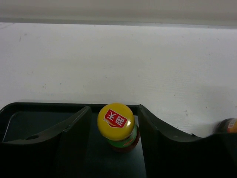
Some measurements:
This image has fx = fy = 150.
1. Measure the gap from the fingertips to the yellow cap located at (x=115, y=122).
0.025 m
